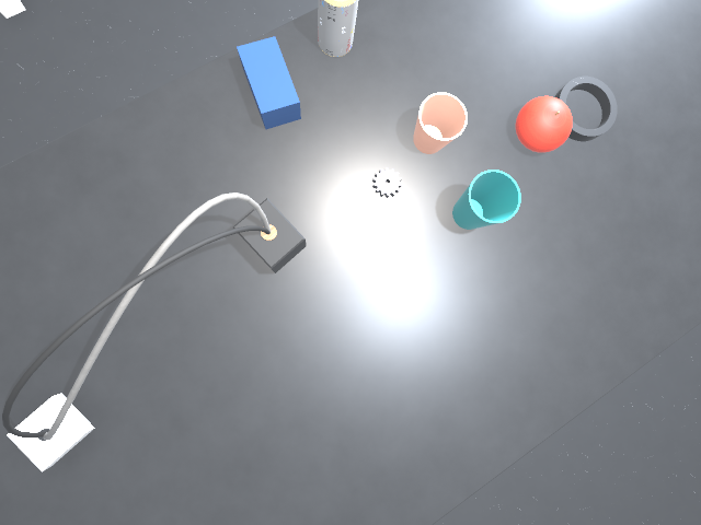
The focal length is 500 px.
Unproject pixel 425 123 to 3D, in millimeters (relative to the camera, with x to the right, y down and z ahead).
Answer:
(115, -212, 750)

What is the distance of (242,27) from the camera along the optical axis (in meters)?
1.58

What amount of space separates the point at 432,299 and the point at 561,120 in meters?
0.32

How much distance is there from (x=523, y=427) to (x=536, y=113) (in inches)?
18.25

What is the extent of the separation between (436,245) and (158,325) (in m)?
0.41

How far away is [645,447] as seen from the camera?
1.53 metres

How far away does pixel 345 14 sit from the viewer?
653 mm

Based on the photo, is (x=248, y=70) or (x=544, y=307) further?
(x=544, y=307)

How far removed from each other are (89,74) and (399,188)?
123.9 centimetres

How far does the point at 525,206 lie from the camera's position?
760mm

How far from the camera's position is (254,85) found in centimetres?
68.7

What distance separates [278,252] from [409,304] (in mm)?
210

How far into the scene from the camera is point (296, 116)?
0.73m

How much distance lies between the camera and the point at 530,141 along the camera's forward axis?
2.368ft

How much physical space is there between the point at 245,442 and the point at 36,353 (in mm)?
298

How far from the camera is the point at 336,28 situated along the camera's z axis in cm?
68.3

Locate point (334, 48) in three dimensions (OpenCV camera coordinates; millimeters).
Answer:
(-22, -314, 734)

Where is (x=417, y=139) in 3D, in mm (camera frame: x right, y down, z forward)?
(99, -180, 723)

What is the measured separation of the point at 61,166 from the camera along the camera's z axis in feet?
2.36
